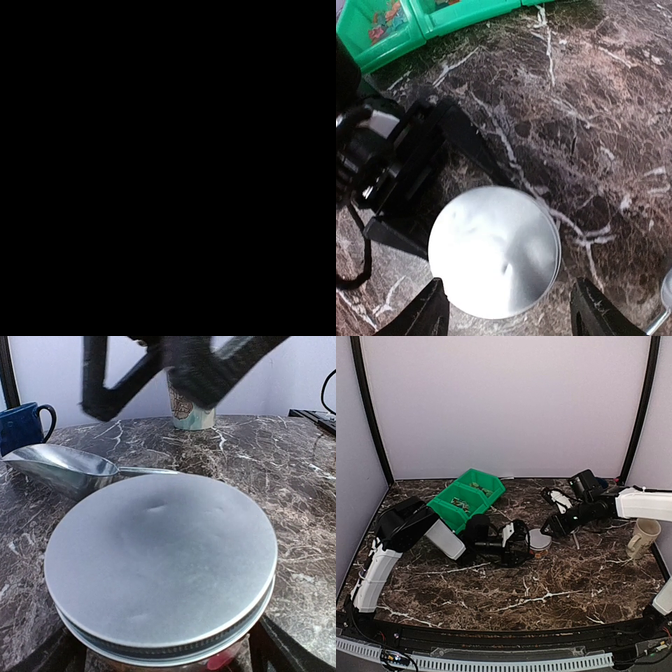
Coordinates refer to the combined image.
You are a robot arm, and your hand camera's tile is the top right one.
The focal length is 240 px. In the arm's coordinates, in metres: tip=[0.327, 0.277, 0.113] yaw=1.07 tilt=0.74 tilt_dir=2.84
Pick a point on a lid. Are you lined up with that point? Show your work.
Lid: pixel (494, 252)
Spot straight below the gripper: (520, 277)
Gap right in the picture: about -0.014 m
Gap up in the picture: about 0.014 m
Picture right, in the arm's axes = (cos(yaw), sin(yaw)) = (cos(1.07), sin(1.07)) = (0.480, 0.877)
Picture up, in the arm's axes = (-sin(yaw), cos(yaw)) = (-0.877, 0.480)
Move = gap right * picture right + gap up * picture up = -0.014 * (0.480, 0.877) + 0.014 * (-0.877, 0.480) = (-0.019, -0.006) m
Target = tip + move = (0.327, 0.277) + (-0.019, -0.006) = (0.308, 0.271) m
Length of the move = sqrt((-0.019)^2 + (-0.006)^2) = 0.01992 m
Lined up (within 0.02 m)? 0.01992 < 0.02, so yes
